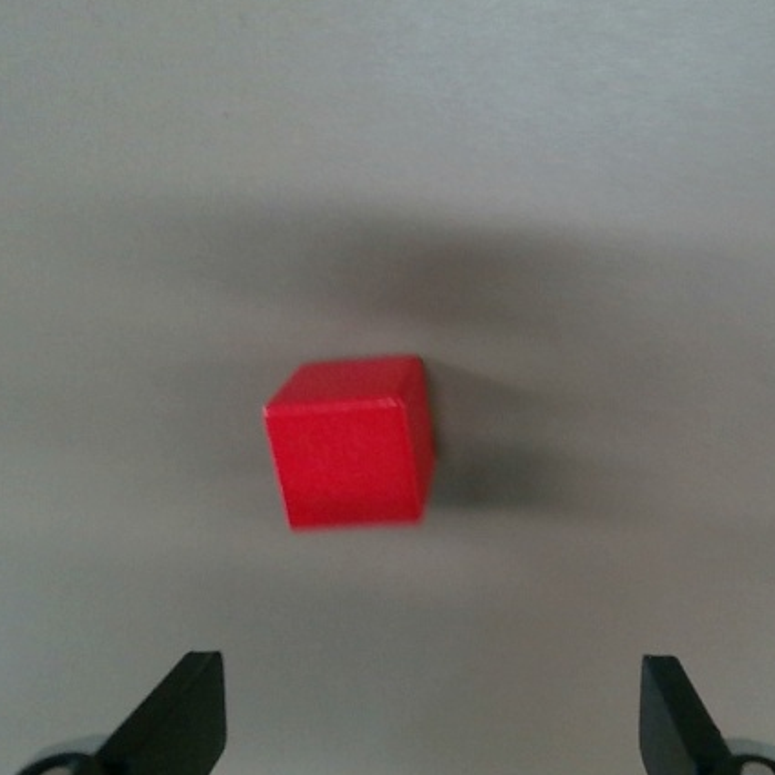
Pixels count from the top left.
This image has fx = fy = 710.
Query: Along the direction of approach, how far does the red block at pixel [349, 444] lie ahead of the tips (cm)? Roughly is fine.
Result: Around 8 cm.
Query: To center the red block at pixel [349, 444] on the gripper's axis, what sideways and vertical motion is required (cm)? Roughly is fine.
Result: 3 cm left and 4 cm up.
